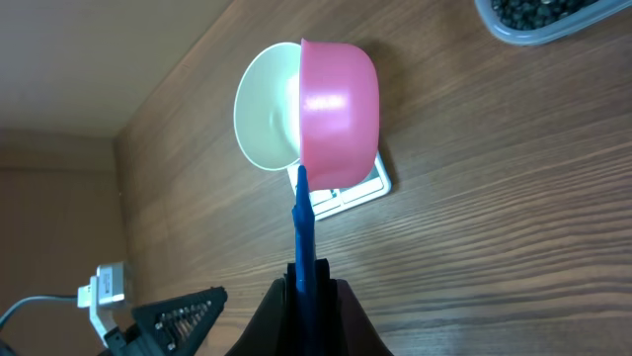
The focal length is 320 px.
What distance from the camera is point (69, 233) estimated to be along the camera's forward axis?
85.0 cm

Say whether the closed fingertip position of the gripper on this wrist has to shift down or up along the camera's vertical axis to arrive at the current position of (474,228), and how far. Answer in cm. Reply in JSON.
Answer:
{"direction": "down", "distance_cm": 2.5}

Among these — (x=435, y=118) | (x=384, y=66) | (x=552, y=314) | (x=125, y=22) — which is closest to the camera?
(x=552, y=314)

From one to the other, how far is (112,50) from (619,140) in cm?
85.0

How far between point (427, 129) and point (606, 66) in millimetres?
174

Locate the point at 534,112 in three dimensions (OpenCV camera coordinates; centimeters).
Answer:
(23.2, -6.8, 33.2)

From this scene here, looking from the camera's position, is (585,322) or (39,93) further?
(39,93)

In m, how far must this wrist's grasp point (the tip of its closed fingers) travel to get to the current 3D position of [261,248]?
0.511

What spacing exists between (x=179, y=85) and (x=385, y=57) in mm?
543

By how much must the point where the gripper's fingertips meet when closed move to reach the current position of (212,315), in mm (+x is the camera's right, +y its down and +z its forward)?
(-93, 94, 202)

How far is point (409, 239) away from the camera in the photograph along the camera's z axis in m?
0.415

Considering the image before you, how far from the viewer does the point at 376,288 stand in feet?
1.459

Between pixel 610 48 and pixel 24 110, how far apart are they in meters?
1.089

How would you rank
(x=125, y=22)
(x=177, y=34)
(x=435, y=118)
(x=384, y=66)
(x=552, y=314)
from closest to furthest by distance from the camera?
(x=552, y=314) < (x=435, y=118) < (x=384, y=66) < (x=125, y=22) < (x=177, y=34)

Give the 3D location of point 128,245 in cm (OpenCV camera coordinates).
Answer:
(-54.5, 20.2, 94.2)

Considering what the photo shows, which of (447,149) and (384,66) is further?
(384,66)

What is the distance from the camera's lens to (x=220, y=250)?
2.180ft

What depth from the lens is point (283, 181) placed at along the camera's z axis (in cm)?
55.4

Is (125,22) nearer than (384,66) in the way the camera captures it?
No

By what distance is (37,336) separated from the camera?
0.742 meters

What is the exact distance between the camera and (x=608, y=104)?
0.973ft

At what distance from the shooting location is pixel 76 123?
2.880 ft

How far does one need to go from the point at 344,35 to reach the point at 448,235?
32.1cm

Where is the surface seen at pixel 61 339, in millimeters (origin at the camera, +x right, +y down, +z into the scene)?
(-612, 395, 773)

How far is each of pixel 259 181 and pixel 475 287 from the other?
383 mm

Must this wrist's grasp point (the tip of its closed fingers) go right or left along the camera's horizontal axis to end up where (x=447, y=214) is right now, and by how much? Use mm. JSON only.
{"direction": "right", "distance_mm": 163}

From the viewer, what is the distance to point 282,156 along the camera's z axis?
46.8 centimetres
